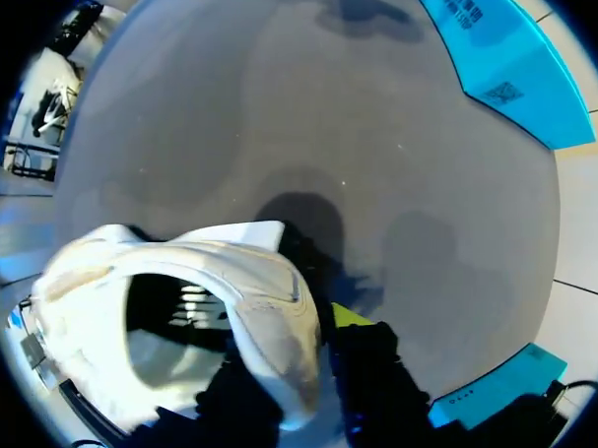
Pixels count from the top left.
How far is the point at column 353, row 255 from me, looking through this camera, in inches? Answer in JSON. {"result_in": 6}
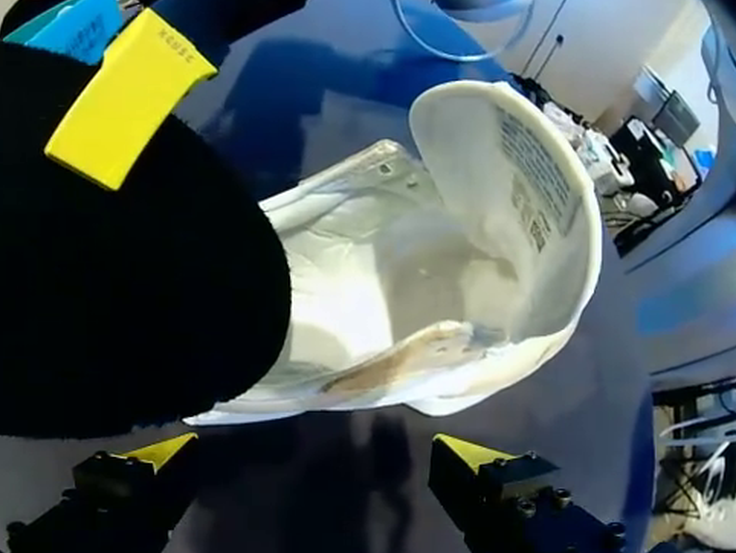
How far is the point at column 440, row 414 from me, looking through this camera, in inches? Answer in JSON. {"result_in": 7}
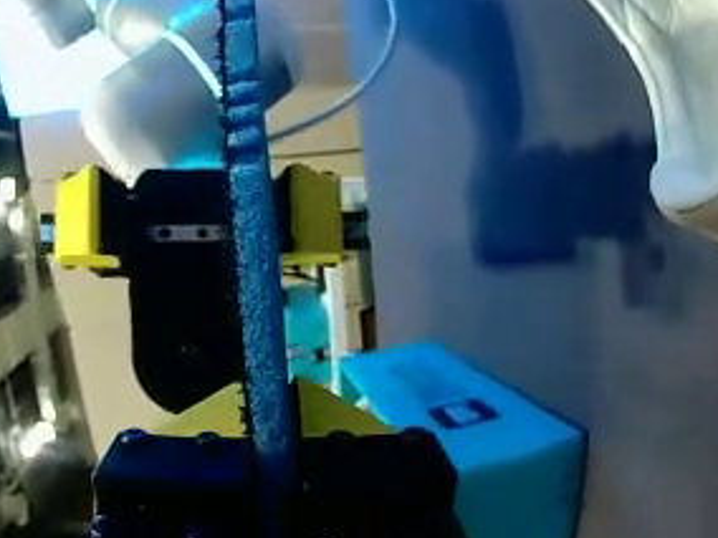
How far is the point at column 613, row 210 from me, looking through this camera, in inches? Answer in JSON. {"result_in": 14}
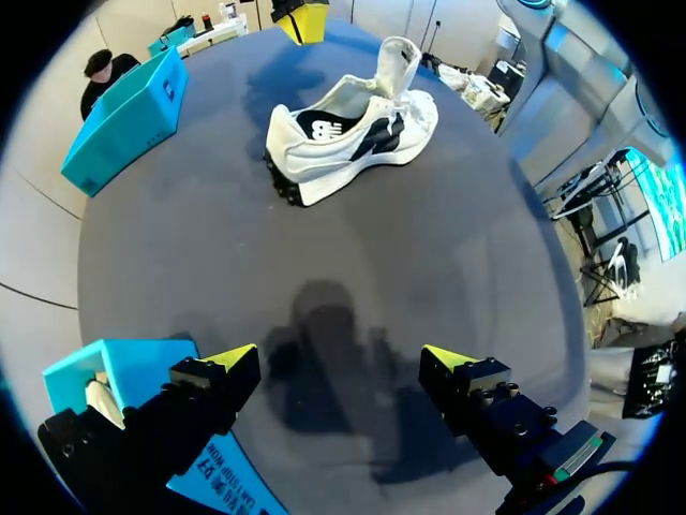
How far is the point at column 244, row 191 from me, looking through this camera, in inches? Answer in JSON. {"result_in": 11}
